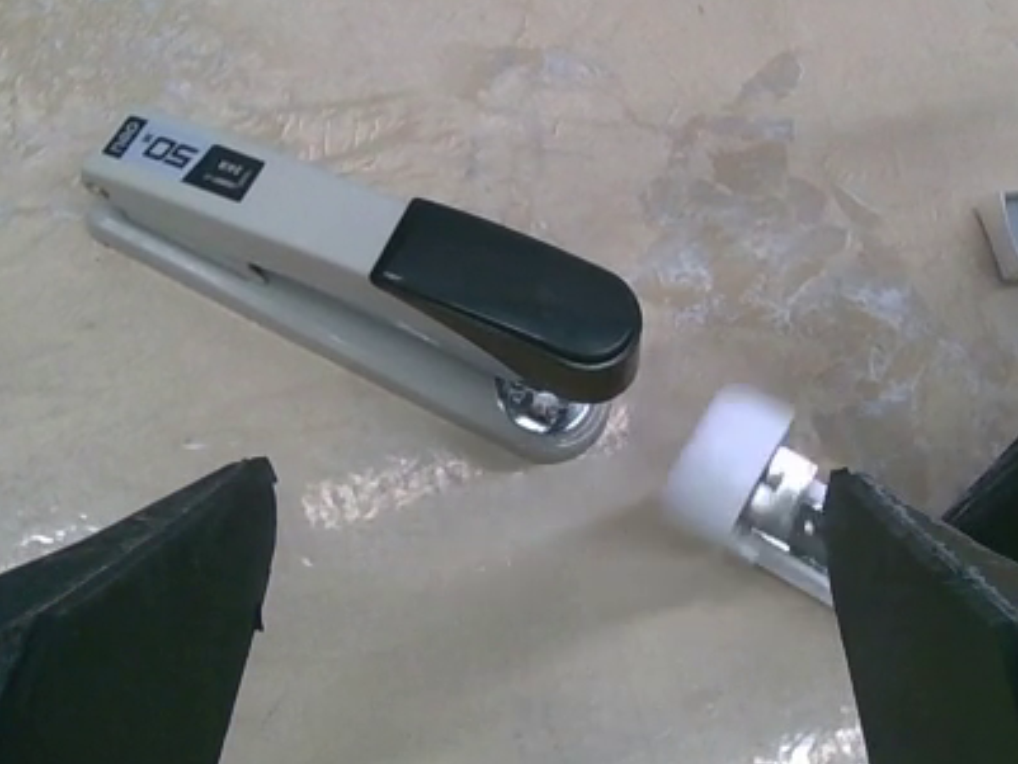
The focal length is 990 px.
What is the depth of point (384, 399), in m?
0.277
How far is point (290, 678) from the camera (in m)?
0.248
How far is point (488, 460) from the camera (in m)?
0.280
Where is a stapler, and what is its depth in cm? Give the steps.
Position in the image: (511, 336)
Opposite edges: (112, 137), (623, 393)
Apparent span = √((623 − 112)² + (393 − 137)²) = 572 px
Actual span ≈ 14.2 cm
Distance from the camera = focal length × actual span ÷ apparent span = 990 × 14.2 ÷ 572 = 24.6 cm
